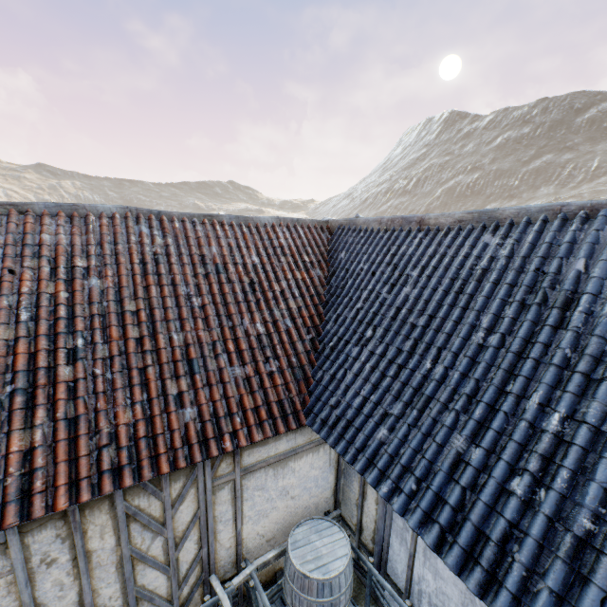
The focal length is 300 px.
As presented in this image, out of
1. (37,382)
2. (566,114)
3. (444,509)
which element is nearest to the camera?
(444,509)

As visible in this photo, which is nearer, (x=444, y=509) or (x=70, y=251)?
(x=444, y=509)

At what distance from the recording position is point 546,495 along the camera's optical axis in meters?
2.41

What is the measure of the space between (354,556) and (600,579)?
13.9 ft

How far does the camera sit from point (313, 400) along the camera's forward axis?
15.0ft

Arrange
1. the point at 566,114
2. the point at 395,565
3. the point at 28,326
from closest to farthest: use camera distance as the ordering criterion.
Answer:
the point at 28,326
the point at 395,565
the point at 566,114

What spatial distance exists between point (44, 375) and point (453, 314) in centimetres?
501

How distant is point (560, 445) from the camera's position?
2.55 metres

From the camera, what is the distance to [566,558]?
2.14m

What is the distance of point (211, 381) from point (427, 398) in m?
2.81

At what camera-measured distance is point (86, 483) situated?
10.3 ft

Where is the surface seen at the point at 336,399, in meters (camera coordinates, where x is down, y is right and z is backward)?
(1.37, 0.46, -4.31)

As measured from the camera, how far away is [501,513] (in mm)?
2523

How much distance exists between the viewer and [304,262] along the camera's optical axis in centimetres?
641

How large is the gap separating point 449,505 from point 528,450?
86 centimetres

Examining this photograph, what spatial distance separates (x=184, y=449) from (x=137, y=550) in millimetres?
1313

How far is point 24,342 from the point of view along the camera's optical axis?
3.63 metres

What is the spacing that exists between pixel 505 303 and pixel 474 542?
2.42m

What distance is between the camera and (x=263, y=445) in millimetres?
4324

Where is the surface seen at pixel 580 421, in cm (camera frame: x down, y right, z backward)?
(99, 232, -254)

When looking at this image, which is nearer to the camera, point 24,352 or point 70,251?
point 24,352

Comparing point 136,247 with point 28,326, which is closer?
point 28,326

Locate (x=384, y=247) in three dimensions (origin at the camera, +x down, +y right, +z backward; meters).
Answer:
(-1.05, 1.52, -5.67)
